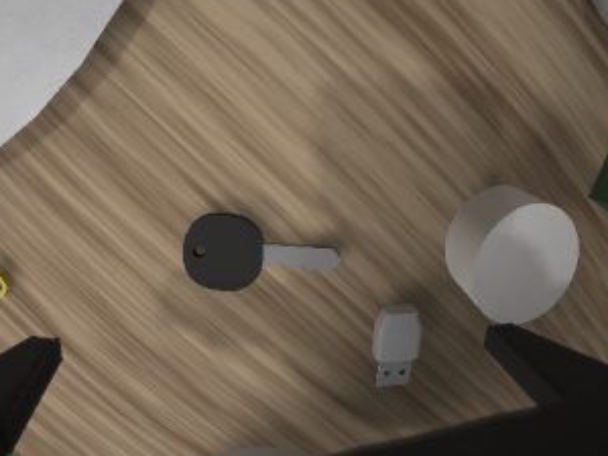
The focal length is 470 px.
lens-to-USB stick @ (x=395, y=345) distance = 15.4 cm
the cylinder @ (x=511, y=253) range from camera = 13.2 cm
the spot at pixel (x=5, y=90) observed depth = 11.6 cm
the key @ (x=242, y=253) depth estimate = 14.7 cm
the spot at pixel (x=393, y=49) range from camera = 13.5 cm
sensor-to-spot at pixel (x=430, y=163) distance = 14.7 cm
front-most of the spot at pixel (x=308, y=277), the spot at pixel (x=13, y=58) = the spot at pixel (x=13, y=58)
